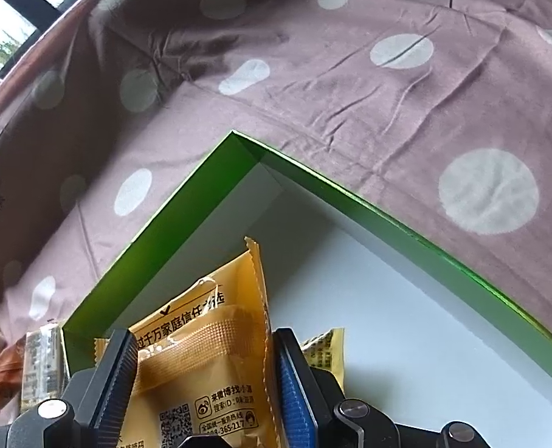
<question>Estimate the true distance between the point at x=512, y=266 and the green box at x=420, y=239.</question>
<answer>Somewhere around 9.0cm.</answer>
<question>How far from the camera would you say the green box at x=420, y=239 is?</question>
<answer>13.9cm.</answer>
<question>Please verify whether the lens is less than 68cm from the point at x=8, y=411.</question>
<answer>Yes</answer>
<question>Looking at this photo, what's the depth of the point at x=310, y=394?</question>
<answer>The depth is 8.4cm.</answer>
